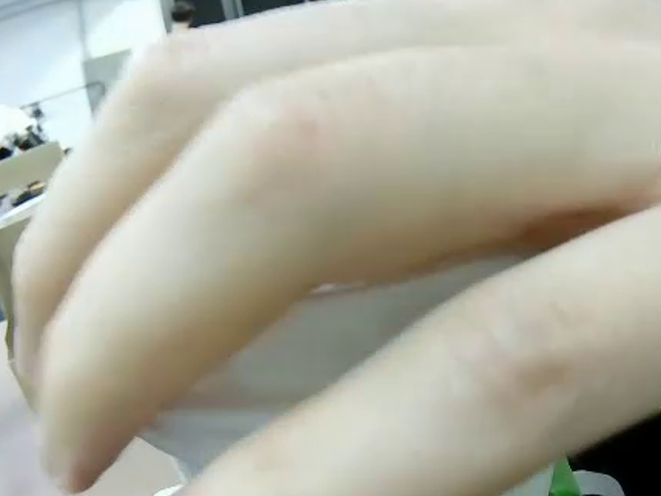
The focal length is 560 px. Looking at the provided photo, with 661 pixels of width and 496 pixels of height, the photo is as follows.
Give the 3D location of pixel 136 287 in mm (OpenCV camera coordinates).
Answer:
(-22, 4, 61)

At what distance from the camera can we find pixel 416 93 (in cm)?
5.9

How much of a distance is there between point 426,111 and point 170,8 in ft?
21.98

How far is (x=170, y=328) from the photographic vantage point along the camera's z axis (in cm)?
6.1

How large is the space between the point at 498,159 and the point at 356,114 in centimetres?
1.6

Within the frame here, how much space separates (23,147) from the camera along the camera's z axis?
76.08 inches

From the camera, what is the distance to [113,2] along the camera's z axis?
5597mm

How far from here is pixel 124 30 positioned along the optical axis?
5.72 meters

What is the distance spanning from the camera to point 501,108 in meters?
0.06

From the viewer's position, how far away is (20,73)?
5264 mm

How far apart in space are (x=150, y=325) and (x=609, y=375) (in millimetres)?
50

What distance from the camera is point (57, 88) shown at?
18.022ft

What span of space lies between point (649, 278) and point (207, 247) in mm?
48

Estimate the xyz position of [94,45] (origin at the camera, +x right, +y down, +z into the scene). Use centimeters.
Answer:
(-260.6, -227.0, 559.7)

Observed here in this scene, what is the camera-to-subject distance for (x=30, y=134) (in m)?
1.92

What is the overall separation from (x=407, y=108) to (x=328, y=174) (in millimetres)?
11

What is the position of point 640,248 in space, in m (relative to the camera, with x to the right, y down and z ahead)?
(0.034, 0.000, 0.055)

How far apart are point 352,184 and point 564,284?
2.5 cm
